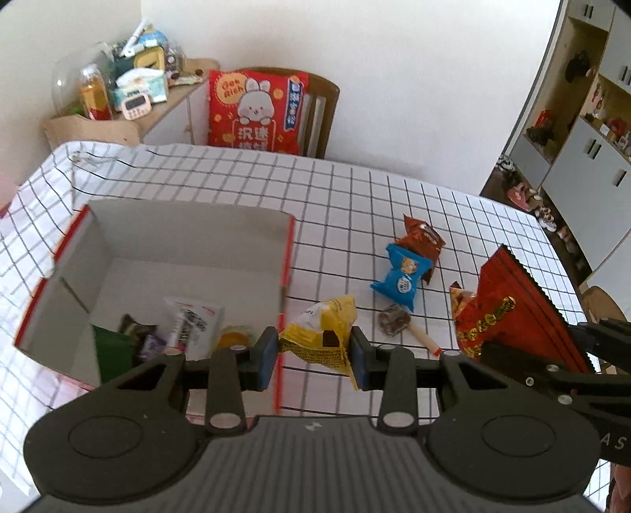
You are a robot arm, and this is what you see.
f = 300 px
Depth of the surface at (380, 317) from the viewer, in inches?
14.3
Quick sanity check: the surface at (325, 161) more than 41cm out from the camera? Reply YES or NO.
YES
